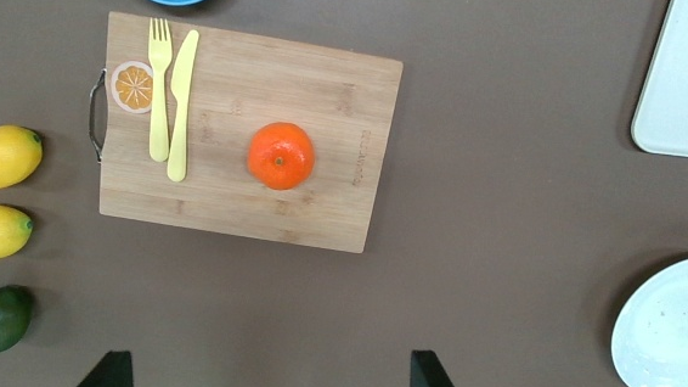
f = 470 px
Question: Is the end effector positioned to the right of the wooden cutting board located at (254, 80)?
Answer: Yes.

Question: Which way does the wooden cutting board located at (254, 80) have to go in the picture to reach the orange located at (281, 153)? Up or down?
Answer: Down.

